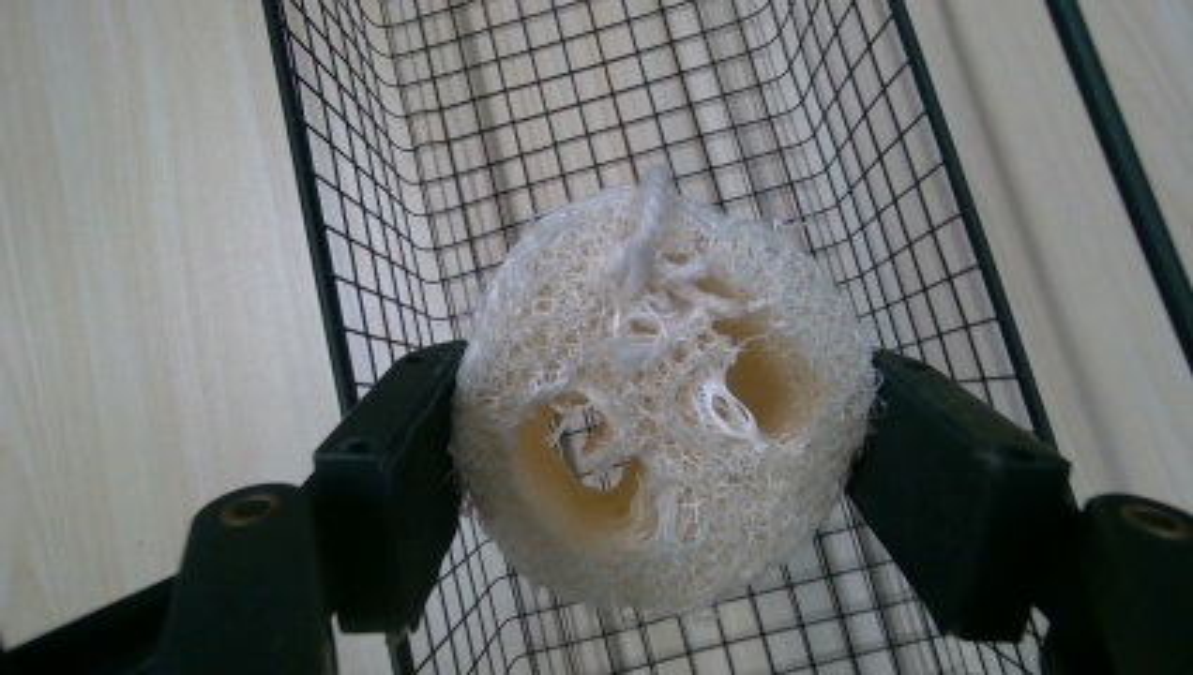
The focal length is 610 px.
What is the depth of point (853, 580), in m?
0.200
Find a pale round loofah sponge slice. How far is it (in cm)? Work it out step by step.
Pixel: (668, 327)
Edge pixels: (566, 594), (742, 226)
Size in pixels = sqrt((742 - 566)^2 + (594 - 226)^2) = 408 px
True size ≈ 5.0 cm
Distance from the camera = focal length * true size / size in pixels = 610 * 5.0 / 408 = 7.5 cm
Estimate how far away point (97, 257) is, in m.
0.233
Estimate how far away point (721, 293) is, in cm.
7.1
